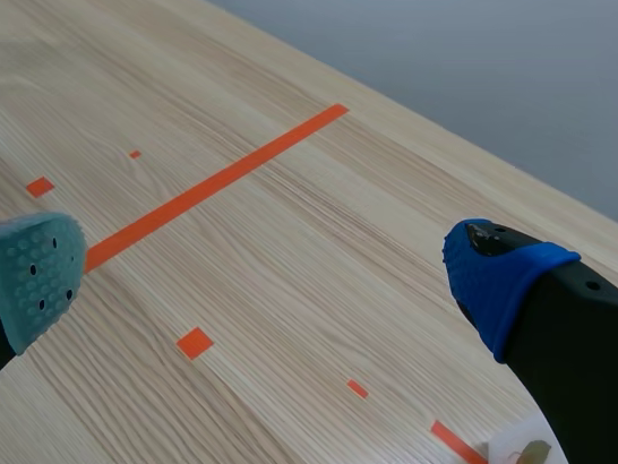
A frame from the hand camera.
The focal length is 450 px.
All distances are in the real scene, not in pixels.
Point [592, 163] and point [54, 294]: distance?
About 1.407 metres
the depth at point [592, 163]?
About 1.212 metres
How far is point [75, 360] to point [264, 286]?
About 0.144 metres
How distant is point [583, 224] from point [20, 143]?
About 0.577 metres
